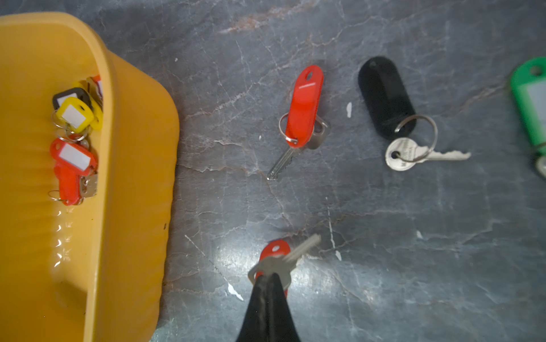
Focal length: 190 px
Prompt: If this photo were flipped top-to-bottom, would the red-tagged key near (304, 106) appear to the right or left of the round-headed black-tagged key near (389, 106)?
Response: Left.

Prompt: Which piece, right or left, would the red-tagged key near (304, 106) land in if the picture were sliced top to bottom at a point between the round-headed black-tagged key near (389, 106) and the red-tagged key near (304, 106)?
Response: Left.

